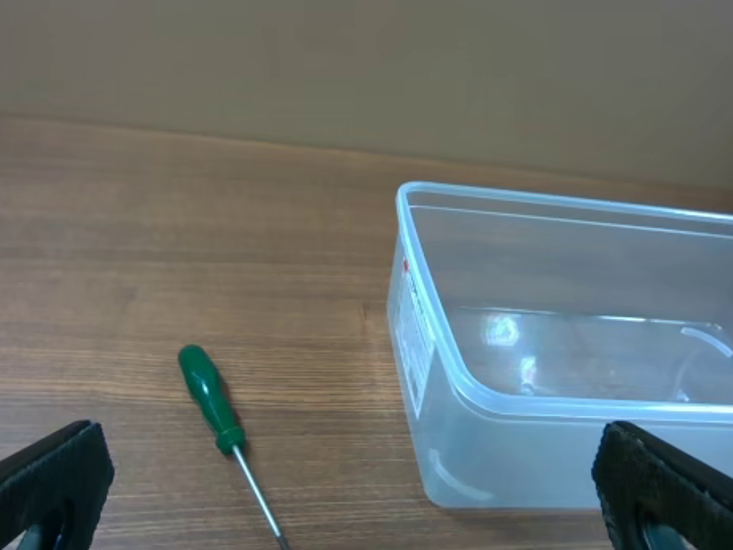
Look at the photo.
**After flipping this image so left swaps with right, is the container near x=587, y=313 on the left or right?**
Left.

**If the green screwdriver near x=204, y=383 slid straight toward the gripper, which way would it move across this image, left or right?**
Right.

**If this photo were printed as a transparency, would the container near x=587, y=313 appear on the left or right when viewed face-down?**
Left.

